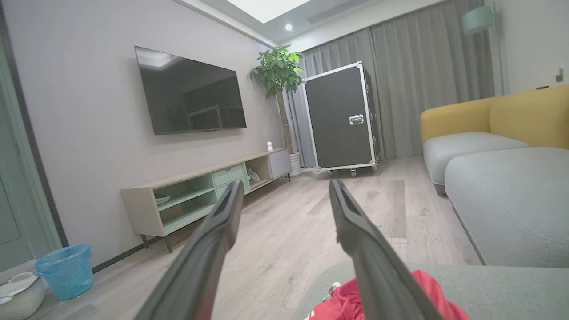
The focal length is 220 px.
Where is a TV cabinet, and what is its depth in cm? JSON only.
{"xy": [199, 190], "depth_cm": 198.5}
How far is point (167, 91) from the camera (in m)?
1.94
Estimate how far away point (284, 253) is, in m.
1.29
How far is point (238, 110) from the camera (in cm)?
272.0
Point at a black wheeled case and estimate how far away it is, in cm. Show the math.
Position in the image: (340, 118)
Edge pixels: (309, 128), (372, 116)
Size in pixels = √((372 − 309)² + (128 − 116)²) = 64 px
Real size ≈ 75.9 cm
Distance = focal length × real size ÷ size in pixels = 220 × 75.9 ÷ 64 = 260.9 cm
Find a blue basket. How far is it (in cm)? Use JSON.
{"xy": [67, 271], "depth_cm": 118.8}
